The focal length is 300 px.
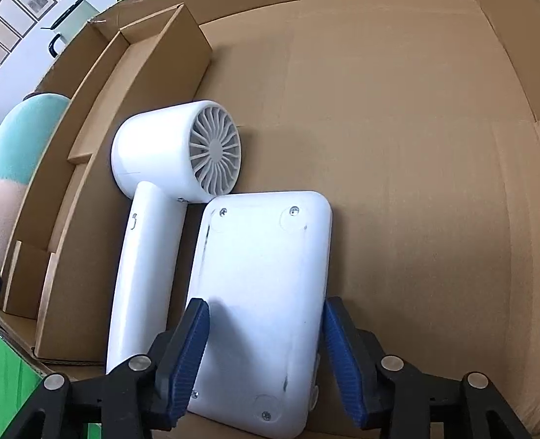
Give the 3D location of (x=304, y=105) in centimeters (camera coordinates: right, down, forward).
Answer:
(2.4, -7.8, 19.5)

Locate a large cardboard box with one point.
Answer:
(508, 33)

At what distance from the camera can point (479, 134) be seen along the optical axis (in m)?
0.14

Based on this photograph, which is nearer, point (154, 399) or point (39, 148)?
point (154, 399)

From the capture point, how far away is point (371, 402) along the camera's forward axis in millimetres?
66

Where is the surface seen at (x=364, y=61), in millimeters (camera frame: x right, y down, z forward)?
(69, -116, 193)

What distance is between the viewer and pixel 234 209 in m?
0.15

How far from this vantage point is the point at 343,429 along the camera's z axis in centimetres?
12.0

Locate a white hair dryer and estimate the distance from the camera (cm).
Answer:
(165, 180), 15.6 cm

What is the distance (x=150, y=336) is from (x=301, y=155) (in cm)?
13.7

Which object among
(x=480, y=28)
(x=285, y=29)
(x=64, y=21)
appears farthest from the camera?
(x=64, y=21)

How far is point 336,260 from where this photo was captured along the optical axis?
0.492 feet

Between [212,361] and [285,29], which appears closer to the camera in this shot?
[212,361]

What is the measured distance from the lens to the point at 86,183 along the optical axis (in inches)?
5.94

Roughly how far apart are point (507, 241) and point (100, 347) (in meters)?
0.24

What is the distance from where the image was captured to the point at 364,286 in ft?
0.46

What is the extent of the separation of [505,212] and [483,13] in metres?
0.19

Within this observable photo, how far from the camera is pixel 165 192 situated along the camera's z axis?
163mm

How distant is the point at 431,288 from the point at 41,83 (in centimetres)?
40.2
